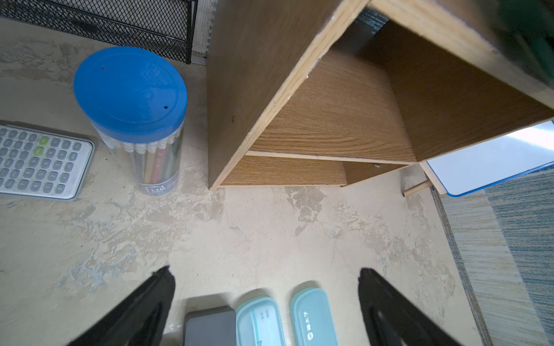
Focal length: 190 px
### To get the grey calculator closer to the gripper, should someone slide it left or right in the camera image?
right

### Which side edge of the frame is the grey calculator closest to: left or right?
left

